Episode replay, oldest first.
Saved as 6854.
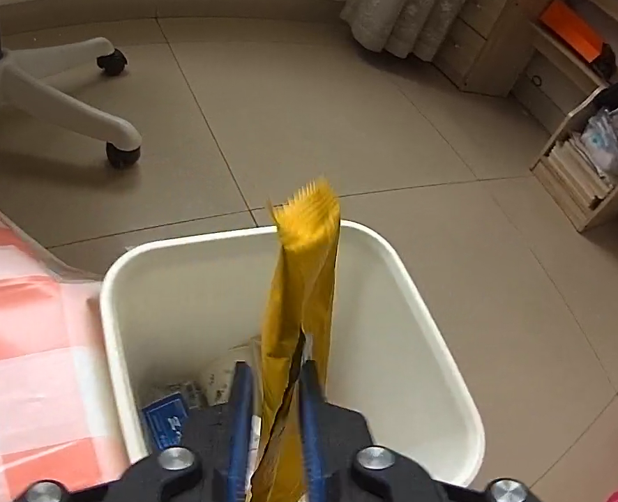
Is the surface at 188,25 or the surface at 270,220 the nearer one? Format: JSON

{"value": "surface at 270,220"}

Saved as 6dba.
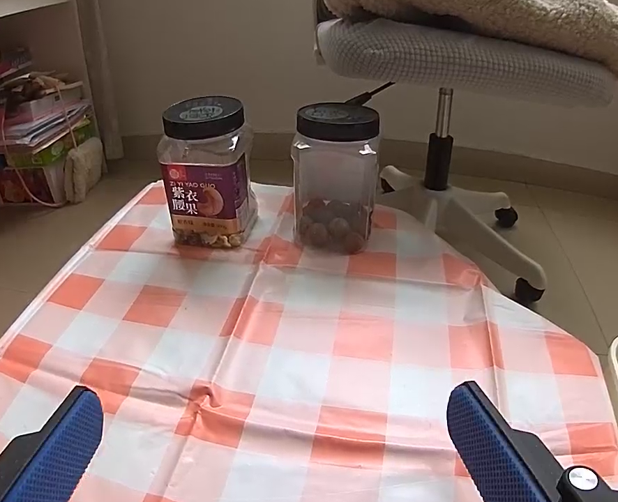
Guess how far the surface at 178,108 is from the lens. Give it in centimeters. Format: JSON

{"value_cm": 47}

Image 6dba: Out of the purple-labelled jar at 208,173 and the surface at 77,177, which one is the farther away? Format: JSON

{"value": "surface at 77,177"}

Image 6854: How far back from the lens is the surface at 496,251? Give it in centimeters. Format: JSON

{"value_cm": 84}

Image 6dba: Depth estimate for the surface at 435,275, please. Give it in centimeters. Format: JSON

{"value_cm": 47}

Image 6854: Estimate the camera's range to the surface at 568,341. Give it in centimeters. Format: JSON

{"value_cm": 75}

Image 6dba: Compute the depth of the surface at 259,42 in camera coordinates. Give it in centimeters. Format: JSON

{"value_cm": 120}

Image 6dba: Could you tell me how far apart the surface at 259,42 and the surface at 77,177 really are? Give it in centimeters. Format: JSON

{"value_cm": 69}

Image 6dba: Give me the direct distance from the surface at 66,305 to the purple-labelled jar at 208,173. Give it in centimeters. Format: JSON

{"value_cm": 22}

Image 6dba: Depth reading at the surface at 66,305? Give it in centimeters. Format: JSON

{"value_cm": 43}

